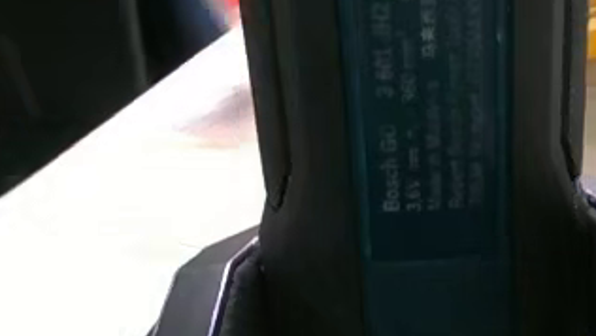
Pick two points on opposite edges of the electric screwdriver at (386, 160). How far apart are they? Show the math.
Real span ≈ 3.2 cm
Opposite edges: (263, 160), (579, 160)
Apparent span = 579 − 263 = 316 px
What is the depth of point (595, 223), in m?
0.078
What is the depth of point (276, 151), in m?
0.075
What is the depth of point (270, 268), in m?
0.081
